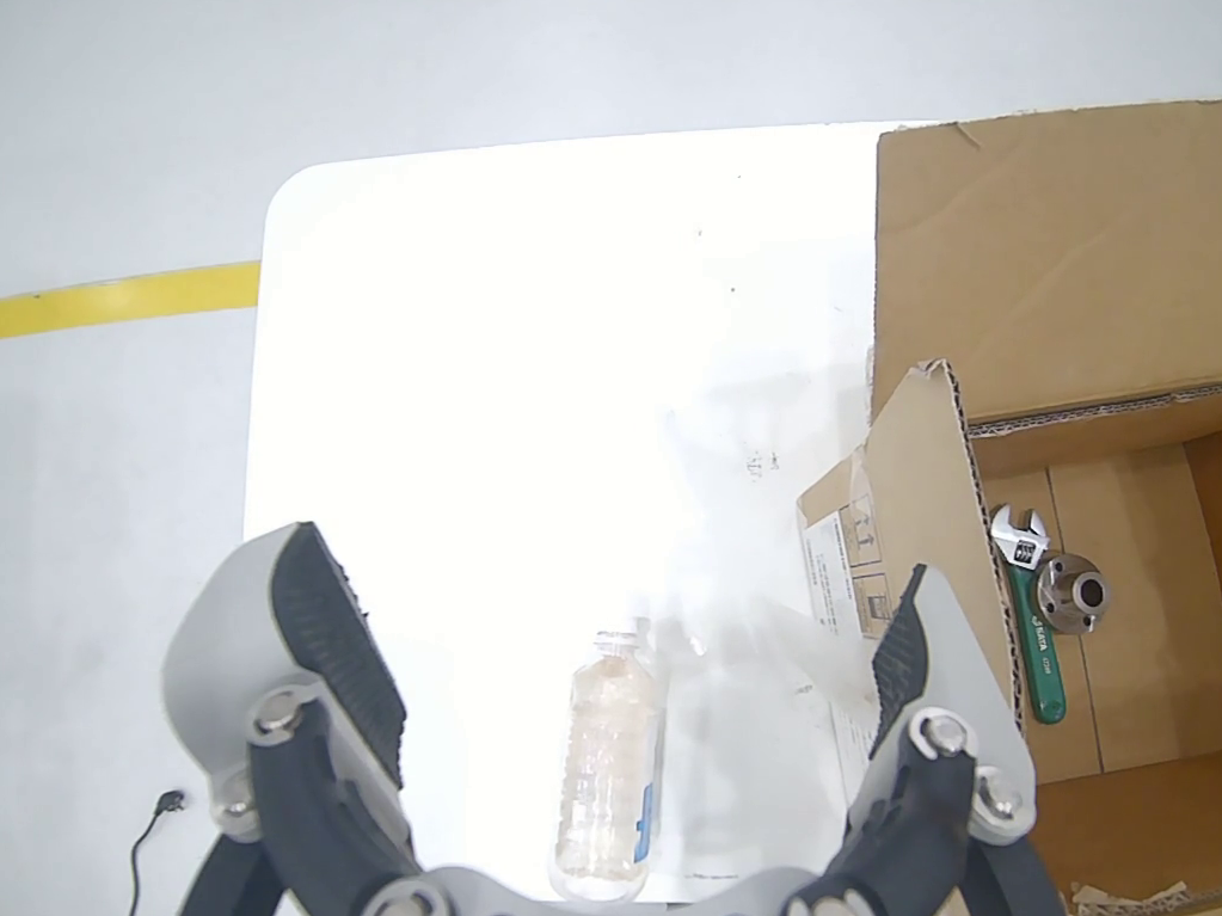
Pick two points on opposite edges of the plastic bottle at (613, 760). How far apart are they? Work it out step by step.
Actual size: about 6.1 cm
Endpoints: (566, 757), (654, 764)
Size in pixels = sqrt((654 - 566)^2 + (764 - 757)^2) = 88 px
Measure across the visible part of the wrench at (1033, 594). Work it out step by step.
Actual size: about 13.8 cm
Endpoints: (1018, 528), (1062, 718)
Size in pixels = sqrt((1062 - 1018)^2 + (718 - 528)^2) = 195 px
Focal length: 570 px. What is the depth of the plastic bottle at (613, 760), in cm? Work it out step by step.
Depth = focal length * actual size / size in pixels = 570 * 6.1 / 88 = 39.5 cm
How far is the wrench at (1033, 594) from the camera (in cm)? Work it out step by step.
Depth = focal length * actual size / size in pixels = 570 * 13.8 / 195 = 40.3 cm
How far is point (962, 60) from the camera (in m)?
1.141
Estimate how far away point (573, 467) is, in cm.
44.3
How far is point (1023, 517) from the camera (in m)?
0.413
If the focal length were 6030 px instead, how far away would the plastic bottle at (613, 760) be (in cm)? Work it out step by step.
Depth = focal length * actual size / size in pixels = 6030 * 6.1 / 88 = 418.0 cm
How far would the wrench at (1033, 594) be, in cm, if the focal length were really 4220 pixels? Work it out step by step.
Depth = focal length * actual size / size in pixels = 4220 * 13.8 / 195 = 298.6 cm
